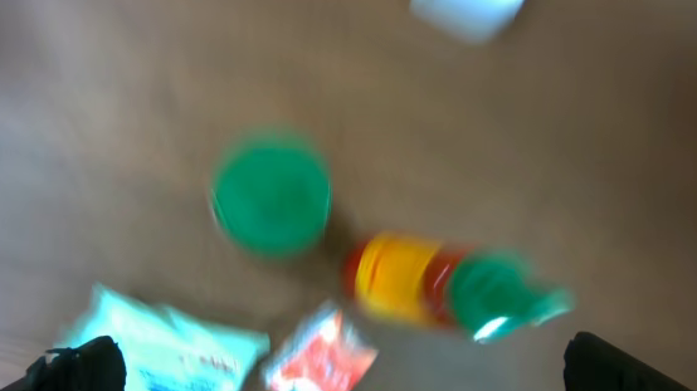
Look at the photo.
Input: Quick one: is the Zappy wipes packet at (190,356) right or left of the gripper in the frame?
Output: left
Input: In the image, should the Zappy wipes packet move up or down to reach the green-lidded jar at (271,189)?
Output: up
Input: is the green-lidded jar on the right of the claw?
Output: no
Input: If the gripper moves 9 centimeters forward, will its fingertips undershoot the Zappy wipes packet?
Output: yes
